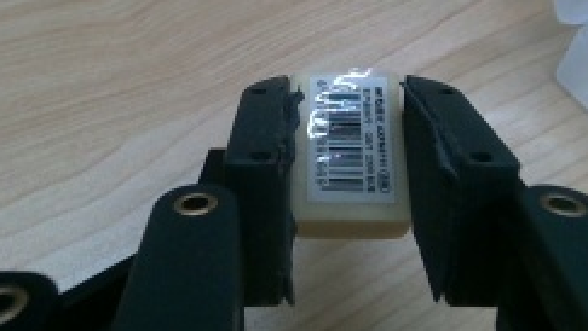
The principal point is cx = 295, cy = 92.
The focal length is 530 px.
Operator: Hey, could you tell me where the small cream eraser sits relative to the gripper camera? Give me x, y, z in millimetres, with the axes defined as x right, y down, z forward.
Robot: [9, 15, 85]
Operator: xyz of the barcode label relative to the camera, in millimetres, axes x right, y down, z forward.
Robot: [9, 6, 92]
